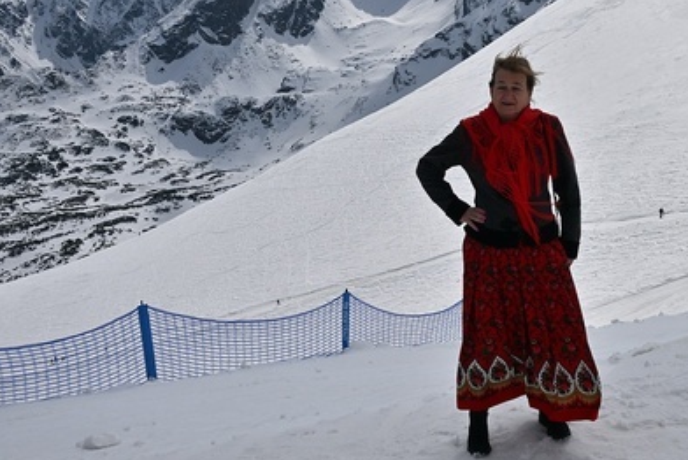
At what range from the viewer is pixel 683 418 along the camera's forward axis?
4161 millimetres

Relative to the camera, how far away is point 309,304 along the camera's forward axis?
31.0 meters

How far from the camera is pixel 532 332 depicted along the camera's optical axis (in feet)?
13.4

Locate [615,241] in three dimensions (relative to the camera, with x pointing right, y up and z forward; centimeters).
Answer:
(1096, -48, 2740)

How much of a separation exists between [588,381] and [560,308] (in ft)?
1.51

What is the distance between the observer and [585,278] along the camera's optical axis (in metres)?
24.3

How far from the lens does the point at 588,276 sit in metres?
24.4

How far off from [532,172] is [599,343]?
5.39 metres

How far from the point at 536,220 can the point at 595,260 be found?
2340 cm

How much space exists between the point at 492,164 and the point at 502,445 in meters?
1.71

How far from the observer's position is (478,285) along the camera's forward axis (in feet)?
13.7

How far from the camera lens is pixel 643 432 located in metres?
4.12

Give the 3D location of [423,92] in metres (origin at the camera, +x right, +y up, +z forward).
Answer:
(8.09, 13.70, 69.91)

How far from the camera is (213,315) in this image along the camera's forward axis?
33.8 metres

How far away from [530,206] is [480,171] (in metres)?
0.36

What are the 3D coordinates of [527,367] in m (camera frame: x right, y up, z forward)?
(1.10, -0.83, 4.17)

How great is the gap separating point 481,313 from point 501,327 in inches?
5.5

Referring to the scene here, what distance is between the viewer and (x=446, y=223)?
35781 millimetres
